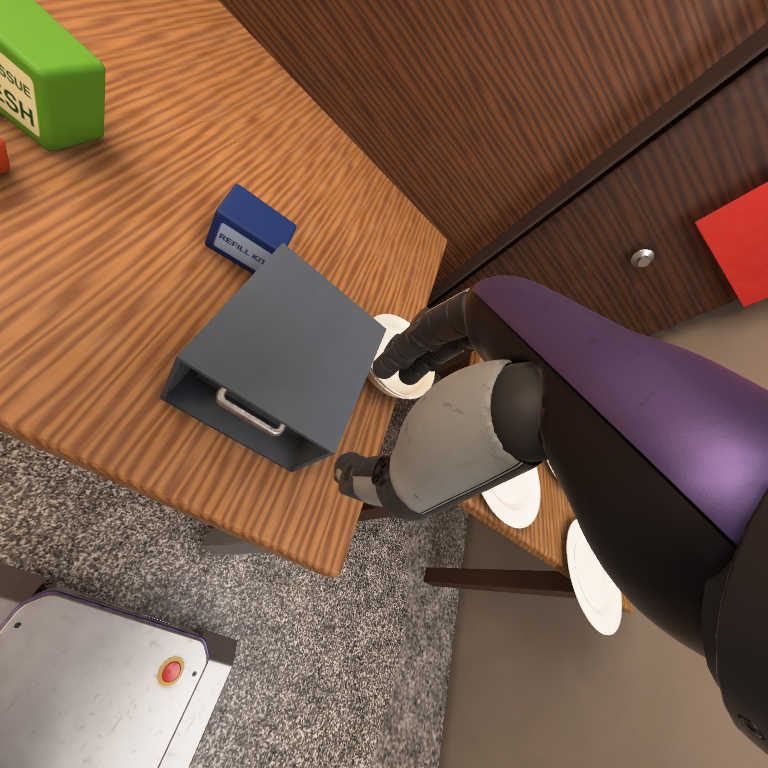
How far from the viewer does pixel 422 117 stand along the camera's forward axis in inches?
48.64

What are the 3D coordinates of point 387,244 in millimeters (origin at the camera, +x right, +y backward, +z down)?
(10, -968, -400)

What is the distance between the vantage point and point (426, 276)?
3.395 feet

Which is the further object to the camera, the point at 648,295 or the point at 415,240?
the point at 648,295

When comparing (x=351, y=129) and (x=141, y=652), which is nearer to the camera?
(x=141, y=652)

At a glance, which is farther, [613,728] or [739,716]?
[613,728]

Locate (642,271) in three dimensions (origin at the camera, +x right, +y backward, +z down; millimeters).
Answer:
(997, -1301, -434)

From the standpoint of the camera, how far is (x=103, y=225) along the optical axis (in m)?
0.512

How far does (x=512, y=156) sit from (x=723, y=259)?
797 mm

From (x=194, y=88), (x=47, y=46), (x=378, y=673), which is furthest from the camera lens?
(x=378, y=673)

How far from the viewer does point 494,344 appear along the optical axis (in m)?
0.154

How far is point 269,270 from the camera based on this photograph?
0.497m

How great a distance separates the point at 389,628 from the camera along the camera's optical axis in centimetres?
130.4

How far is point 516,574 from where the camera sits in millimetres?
1176

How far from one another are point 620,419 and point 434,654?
1702 mm

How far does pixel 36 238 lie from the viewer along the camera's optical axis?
45.3 cm

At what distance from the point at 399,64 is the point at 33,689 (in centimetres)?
183.1

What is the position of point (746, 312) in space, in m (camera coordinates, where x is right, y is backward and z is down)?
(1.413, -1.316, -0.279)

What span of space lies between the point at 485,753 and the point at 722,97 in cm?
212.1

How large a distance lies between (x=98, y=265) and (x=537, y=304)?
0.604 meters

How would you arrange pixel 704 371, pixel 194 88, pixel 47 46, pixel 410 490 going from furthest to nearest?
pixel 194 88
pixel 47 46
pixel 410 490
pixel 704 371

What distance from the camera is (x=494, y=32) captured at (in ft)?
3.381

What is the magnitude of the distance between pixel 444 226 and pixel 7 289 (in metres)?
1.441
